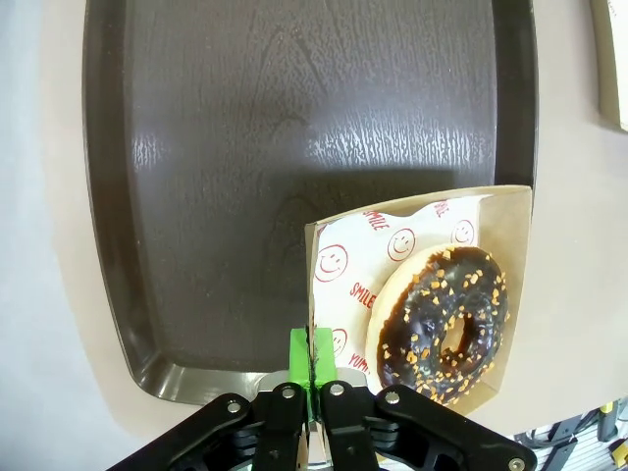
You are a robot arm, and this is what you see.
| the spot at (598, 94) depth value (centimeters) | 19.9 |
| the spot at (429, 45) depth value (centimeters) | 19.3 |
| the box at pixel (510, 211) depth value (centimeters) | 16.3 |
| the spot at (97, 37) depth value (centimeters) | 17.1 |
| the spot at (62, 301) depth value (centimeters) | 25.2 |
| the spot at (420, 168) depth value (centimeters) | 21.7 |
